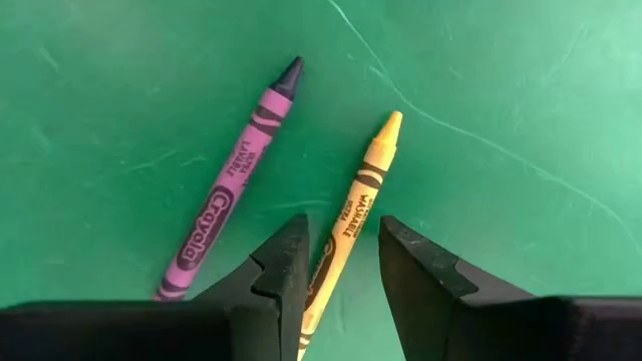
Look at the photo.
> To grab the purple crayon seen at (230, 196), do I steer left or right?
left
> Could you tell me the side and height adjustment to line the gripper up with the gold crayon seen at (350, 217)?
left 0.0 inches, up 0.3 inches
> camera to the purple crayon seen at (230, 196) distance pls
3.9 inches
> Teleop question: on the wrist feed, do I drive up or down to aim at the purple crayon seen at (230, 196)?
up
